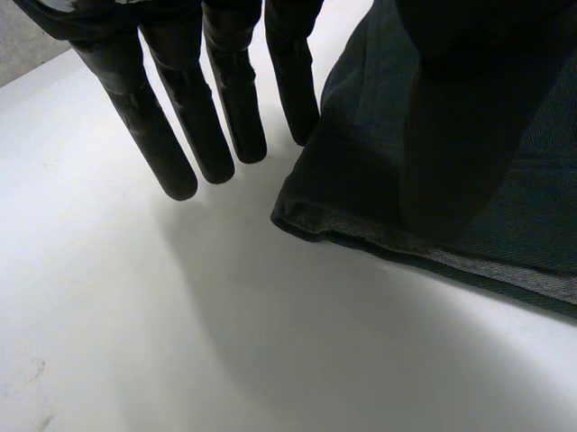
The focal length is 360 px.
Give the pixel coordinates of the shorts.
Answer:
[361,181]

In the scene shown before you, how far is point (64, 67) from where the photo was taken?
0.50 meters

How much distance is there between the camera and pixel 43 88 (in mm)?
474

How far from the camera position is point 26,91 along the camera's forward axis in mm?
484

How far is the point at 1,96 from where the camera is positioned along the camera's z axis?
0.50m

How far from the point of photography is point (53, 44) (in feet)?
1.75
